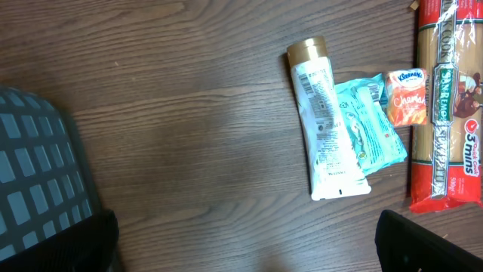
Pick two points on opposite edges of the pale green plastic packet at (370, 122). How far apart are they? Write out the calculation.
Real size: about 12.0 cm
Edge pixels: (357, 80), (384, 166)
Size in the image = sqrt((384 - 357)^2 + (166 - 80)^2) = 90 px
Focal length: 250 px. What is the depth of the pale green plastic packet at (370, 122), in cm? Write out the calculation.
Depth = focal length * real size / size in the image = 250 * 12.0 / 90 = 33.3 cm
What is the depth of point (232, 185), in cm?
34.9
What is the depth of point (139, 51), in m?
0.33
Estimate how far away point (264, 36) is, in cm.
33.4
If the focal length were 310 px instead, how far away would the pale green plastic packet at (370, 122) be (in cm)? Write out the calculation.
Depth = focal length * real size / size in the image = 310 * 12.0 / 90 = 41.3 cm
